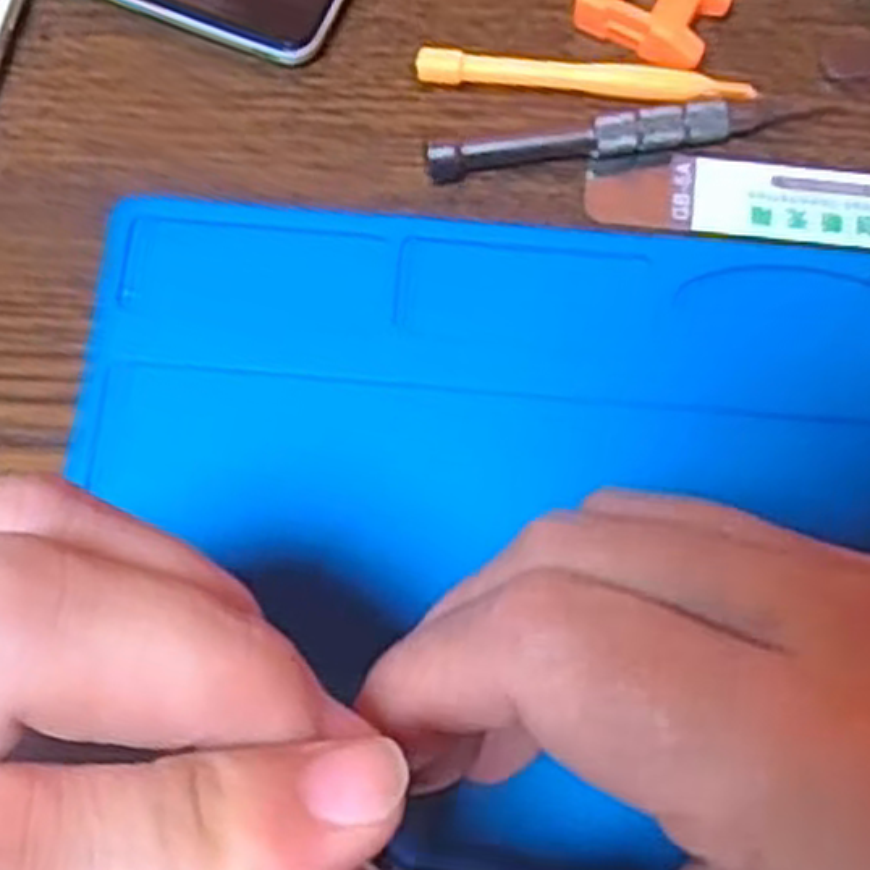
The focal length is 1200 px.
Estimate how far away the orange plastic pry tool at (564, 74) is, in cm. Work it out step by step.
Opposite edges: (413, 63), (758, 94)
Physical size parallel to the image plane ≈ 8.6 cm
Size in the image = √((758 - 413)² + (94 - 63)²) = 346 px
Distance from the camera = focal length · physical size / size in the image = 1200 · 8.6 / 346 = 29.8 cm
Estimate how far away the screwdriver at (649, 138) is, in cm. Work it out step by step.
Opposite edges: (425, 166), (824, 108)
Physical size parallel to the image plane ≈ 9.8 cm
Size in the image = √((824 - 425)² + (166 - 108)²) = 403 px
Distance from the camera = focal length · physical size / size in the image = 1200 · 9.8 / 403 = 29.2 cm
